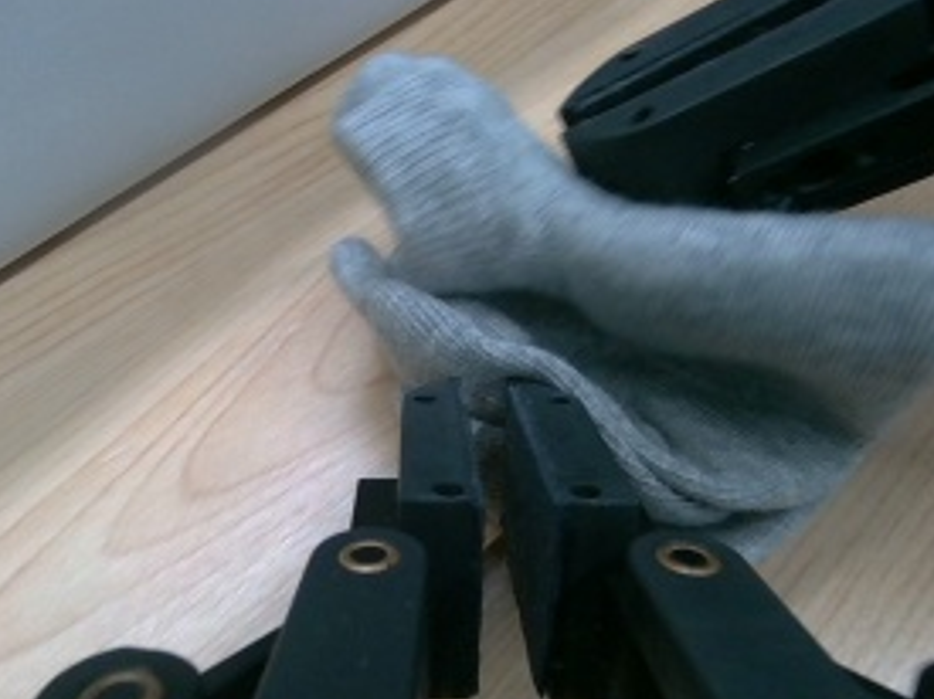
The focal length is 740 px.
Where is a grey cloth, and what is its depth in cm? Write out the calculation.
Position in the image: (742, 334)
Opposite edges: (400, 244), (900, 407)
Apparent size = sqrt((900 - 400)^2 + (407 - 244)^2) = 526 px
True size ≈ 6.3 cm
Distance = focal length * true size / apparent size = 740 * 6.3 / 526 = 8.9 cm
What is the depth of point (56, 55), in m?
0.133
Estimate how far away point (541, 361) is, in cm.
9.0
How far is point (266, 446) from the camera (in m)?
0.130
